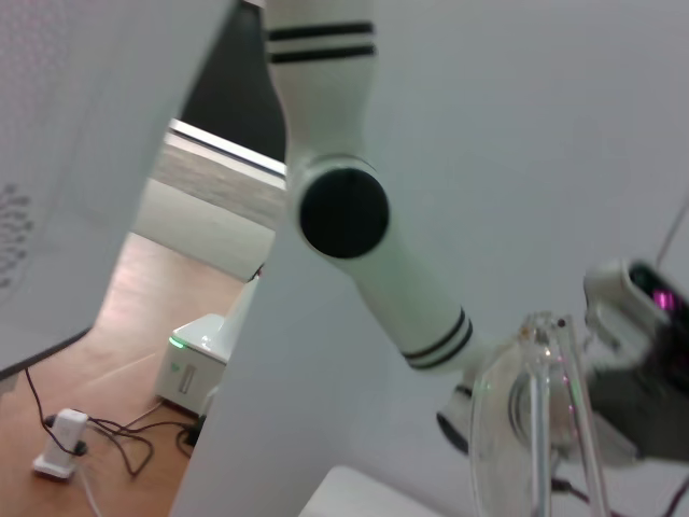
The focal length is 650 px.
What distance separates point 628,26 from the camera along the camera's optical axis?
2.174ft

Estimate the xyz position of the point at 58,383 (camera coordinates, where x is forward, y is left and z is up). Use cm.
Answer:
(189.3, 84.3, -35.5)

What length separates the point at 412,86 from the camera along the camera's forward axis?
0.71 metres

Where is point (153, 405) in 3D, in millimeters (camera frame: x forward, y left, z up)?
(1980, 598, -437)

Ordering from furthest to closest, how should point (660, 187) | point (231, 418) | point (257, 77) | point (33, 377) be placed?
point (257, 77) → point (33, 377) → point (231, 418) → point (660, 187)

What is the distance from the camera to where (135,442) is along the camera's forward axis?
177.4 centimetres

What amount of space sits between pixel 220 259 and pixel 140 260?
0.53 m

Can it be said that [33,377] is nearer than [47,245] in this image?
No

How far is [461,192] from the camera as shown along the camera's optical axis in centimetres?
71.3

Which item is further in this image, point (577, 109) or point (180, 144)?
point (180, 144)

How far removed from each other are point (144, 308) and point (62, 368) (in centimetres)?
68.0

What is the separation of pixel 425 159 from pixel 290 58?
1.089 ft

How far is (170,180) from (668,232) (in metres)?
4.56

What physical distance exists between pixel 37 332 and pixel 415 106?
53.3 centimetres

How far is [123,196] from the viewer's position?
0.873 feet

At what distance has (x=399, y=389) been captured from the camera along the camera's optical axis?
0.75m

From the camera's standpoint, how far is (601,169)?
2.240ft

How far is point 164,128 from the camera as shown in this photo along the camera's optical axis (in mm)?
272

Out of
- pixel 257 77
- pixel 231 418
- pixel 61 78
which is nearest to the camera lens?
pixel 61 78

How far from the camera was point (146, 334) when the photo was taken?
2.42 metres

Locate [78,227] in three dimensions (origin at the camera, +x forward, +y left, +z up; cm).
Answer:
(24.7, 10.3, 1.2)

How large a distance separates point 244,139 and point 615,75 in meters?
3.94

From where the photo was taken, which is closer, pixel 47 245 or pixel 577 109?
pixel 47 245
